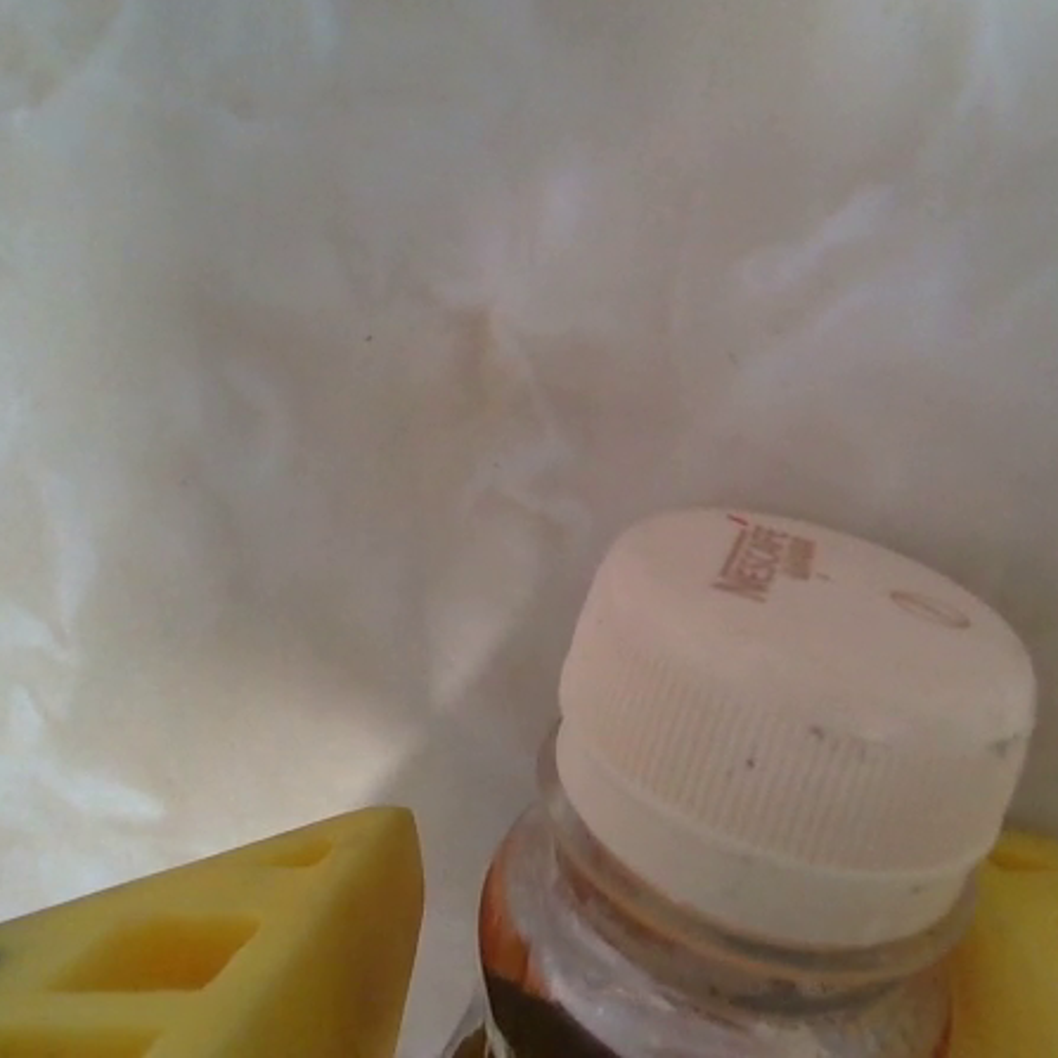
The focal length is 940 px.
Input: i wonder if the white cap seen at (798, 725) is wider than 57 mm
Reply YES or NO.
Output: NO
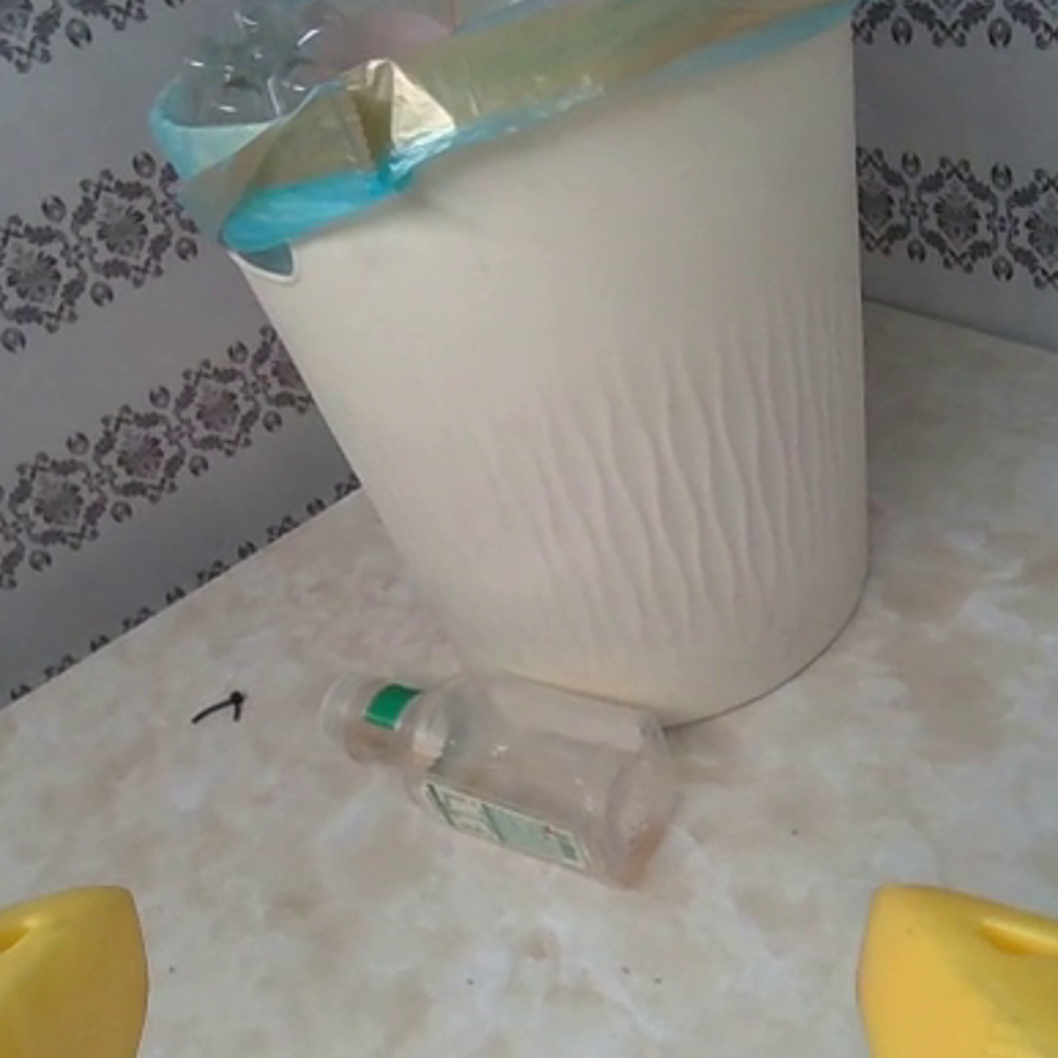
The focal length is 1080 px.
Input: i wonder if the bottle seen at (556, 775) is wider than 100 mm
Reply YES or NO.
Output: NO
